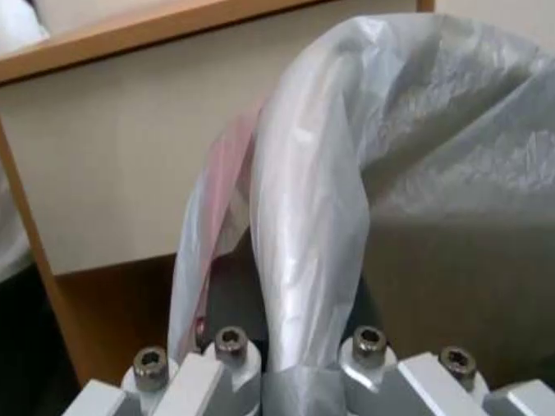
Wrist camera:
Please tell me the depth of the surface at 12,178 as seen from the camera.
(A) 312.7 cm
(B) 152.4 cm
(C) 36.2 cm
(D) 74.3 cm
C
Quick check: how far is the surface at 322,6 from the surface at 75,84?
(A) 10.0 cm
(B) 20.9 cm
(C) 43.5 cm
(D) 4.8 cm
B
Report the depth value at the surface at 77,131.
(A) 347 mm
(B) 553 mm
A
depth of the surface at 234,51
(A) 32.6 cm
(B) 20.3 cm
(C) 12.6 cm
A
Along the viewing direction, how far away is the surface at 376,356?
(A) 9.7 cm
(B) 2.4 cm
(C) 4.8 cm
A
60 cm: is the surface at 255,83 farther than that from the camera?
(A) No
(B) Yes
A
